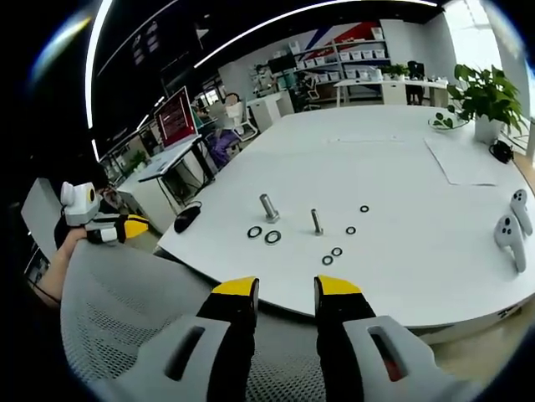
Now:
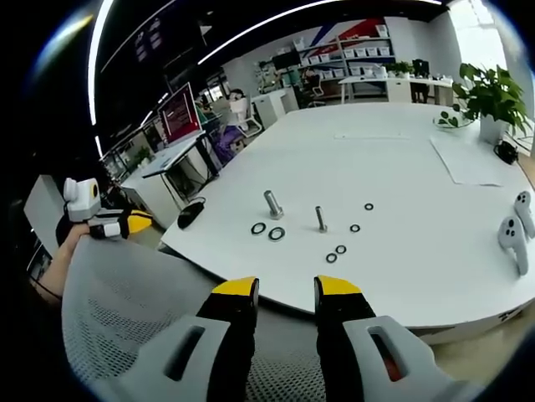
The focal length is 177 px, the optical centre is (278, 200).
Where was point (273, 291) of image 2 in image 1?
[271, 294]
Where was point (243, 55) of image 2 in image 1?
[239, 59]
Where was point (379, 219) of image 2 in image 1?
[375, 220]
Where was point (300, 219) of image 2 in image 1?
[296, 222]
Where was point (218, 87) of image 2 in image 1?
[214, 91]
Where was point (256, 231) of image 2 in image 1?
[252, 235]
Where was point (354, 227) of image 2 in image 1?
[350, 229]
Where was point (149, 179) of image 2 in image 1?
[145, 183]
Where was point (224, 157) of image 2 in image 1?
[220, 161]
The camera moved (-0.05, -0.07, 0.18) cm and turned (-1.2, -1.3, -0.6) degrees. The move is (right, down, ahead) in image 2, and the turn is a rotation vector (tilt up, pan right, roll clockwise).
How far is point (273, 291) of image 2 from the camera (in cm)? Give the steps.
In image 1: (271, 294)
Lens distortion: too large to triangulate
Depth: about 26.8 cm
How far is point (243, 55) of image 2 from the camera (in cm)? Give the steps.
In image 1: (239, 59)
Lens distortion: too large to triangulate
Depth: about 430.8 cm
